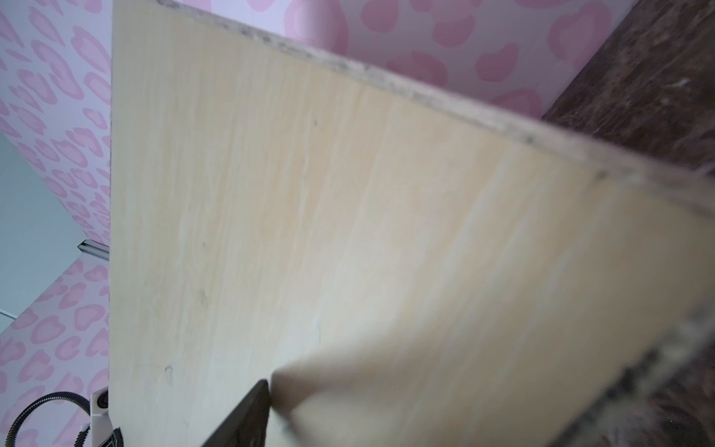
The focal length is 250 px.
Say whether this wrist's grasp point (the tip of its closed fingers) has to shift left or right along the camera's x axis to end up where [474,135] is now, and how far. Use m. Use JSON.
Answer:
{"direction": "right", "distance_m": 0.023}

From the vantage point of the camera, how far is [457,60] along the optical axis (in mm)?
255

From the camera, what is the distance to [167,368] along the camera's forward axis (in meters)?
0.158

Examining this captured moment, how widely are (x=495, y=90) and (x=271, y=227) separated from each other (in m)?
0.284

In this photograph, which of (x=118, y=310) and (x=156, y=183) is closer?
(x=156, y=183)

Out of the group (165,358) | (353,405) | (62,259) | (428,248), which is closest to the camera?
(428,248)

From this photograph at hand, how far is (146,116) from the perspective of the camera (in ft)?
0.402

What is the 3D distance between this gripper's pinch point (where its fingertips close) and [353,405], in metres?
0.016

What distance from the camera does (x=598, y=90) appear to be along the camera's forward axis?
183 mm

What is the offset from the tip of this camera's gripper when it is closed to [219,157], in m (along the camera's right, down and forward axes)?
(-0.053, -0.075, 0.002)

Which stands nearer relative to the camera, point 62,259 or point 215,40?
point 215,40

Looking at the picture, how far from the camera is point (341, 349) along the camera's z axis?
0.079 meters

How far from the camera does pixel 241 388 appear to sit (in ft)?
0.362

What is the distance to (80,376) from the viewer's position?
67.7cm

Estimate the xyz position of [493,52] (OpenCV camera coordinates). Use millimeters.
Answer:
(136, -156, 243)

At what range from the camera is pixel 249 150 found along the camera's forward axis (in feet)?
0.285

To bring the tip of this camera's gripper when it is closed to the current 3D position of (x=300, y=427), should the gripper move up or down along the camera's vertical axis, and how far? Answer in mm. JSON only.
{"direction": "down", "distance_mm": 18}

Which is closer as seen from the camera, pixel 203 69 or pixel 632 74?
pixel 203 69

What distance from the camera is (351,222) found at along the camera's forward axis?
0.068 meters

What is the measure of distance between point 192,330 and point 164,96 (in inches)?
4.22

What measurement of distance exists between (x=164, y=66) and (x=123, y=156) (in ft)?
0.214

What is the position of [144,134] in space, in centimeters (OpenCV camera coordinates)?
(-10.6, -4.2, 12.6)

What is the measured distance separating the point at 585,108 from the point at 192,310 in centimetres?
29.2

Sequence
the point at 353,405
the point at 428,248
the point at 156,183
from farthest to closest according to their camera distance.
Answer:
the point at 156,183
the point at 353,405
the point at 428,248

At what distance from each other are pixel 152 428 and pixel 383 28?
0.384 metres

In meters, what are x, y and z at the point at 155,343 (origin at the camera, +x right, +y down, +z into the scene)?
(-0.131, 0.073, 0.164)

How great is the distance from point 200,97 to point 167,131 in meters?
0.033
